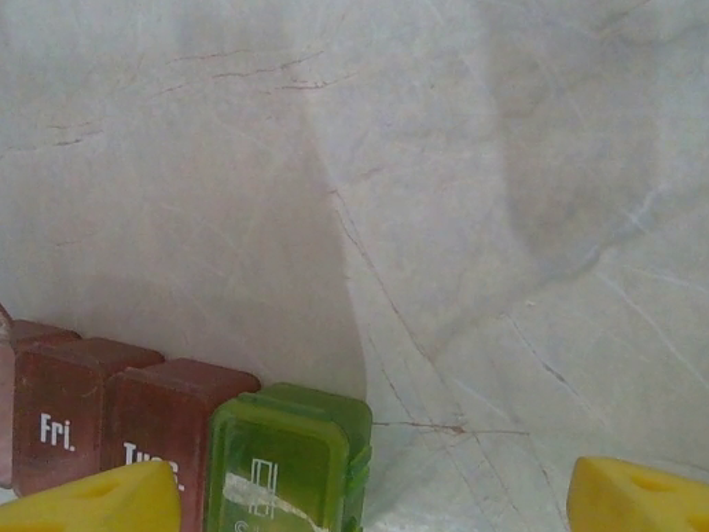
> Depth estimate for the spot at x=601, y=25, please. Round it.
10 centimetres
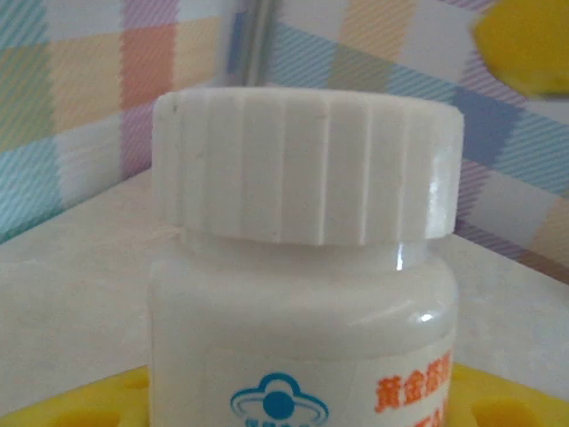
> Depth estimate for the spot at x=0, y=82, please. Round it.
36 centimetres
